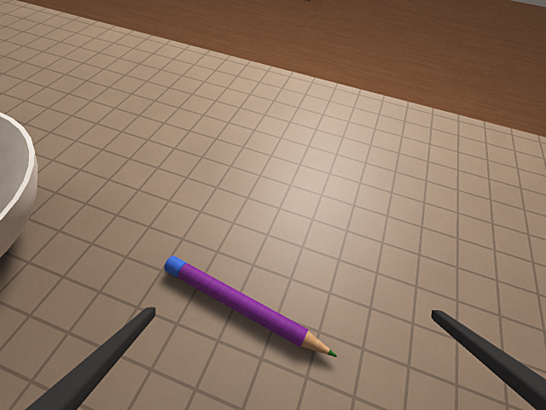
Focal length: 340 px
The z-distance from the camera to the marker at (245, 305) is 8.6 inches.
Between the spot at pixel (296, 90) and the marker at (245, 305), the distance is 11.0 inches.
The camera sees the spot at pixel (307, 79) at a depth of 16.6 inches.
